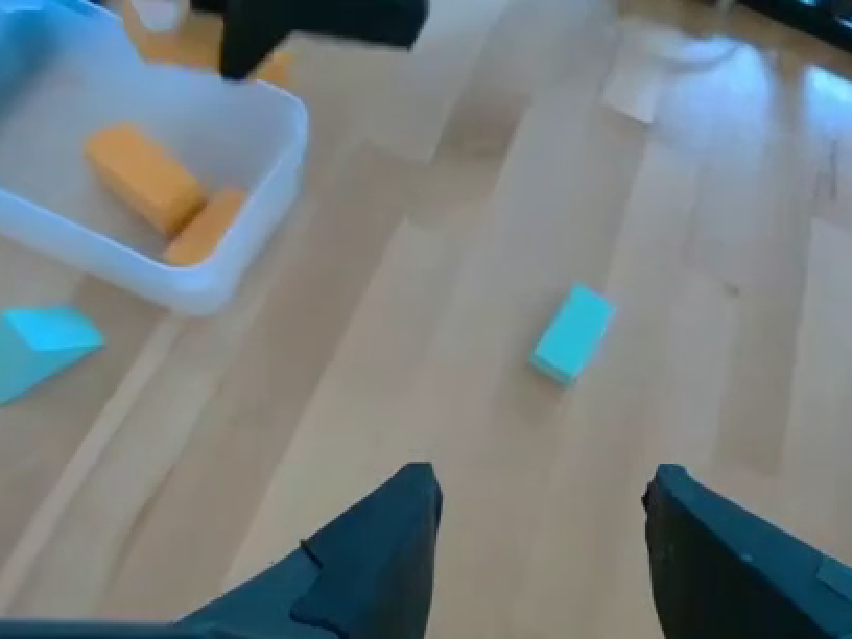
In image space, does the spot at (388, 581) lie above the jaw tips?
No.
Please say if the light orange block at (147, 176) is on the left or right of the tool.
In the photo, the light orange block at (147, 176) is found to the left of the gripper.
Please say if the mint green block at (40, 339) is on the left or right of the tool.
In the photo, the mint green block at (40, 339) is found to the left of the gripper.
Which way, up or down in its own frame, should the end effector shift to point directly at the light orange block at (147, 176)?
In the gripper's own frame, pointing straight at the light orange block at (147, 176) requires the gripper to move up.
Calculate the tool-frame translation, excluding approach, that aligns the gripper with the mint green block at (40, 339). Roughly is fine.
To center the mint green block at (40, 339) on the tool axis, the gripper moves 233 millimeters left and 41 millimeters down.
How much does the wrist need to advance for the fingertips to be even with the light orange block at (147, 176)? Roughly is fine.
The forward offset of the light orange block at (147, 176) from the gripper's fingertips along the approach axis is 302 millimeters.
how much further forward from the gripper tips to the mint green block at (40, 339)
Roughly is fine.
The along-axis distance from the fingertips to the mint green block at (40, 339) works out to 228 millimeters.
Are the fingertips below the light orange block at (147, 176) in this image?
Yes.
